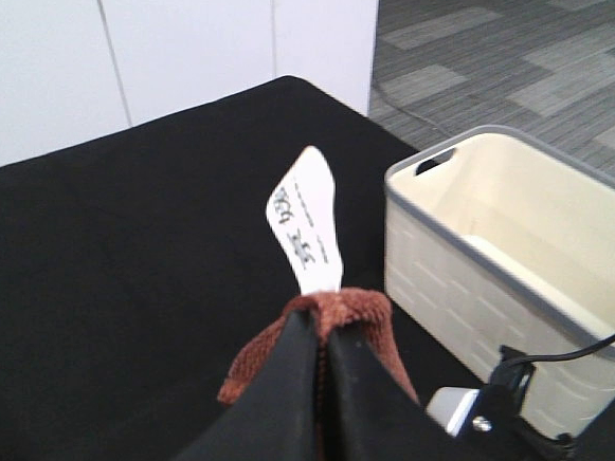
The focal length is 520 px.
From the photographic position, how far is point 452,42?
3.306 metres

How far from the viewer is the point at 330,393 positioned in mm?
95

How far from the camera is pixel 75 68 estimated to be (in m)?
1.017

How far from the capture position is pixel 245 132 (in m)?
1.126

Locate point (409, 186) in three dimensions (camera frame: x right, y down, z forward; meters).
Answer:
(0.143, -0.062, 0.730)

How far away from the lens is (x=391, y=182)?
2.222 feet

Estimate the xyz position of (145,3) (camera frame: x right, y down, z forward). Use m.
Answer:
(-0.322, -0.452, 1.038)

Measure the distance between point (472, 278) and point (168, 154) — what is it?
68.6 centimetres

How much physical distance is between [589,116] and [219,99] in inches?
85.78

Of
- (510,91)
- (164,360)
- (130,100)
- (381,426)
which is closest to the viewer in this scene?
(381,426)

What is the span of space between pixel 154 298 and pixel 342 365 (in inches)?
29.01

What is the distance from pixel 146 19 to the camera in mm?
1056

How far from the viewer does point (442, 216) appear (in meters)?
0.822

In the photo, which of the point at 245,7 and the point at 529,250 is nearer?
the point at 529,250

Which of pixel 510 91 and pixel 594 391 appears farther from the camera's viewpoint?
pixel 510 91

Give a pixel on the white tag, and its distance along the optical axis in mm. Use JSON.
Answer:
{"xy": [306, 223], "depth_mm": 136}

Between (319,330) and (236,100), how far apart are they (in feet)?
3.881

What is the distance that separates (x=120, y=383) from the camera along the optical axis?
0.685 m
